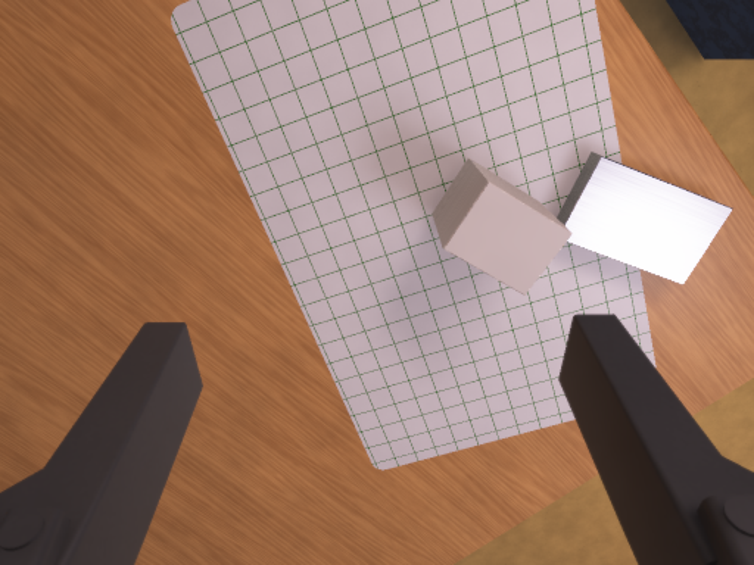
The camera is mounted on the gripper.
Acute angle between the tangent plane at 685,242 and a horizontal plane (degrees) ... 0
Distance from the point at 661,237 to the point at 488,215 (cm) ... 17.9
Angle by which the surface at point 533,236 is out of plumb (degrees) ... 90
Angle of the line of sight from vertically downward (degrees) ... 23
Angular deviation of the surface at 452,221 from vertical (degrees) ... 1
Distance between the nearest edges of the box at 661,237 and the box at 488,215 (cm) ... 2.2
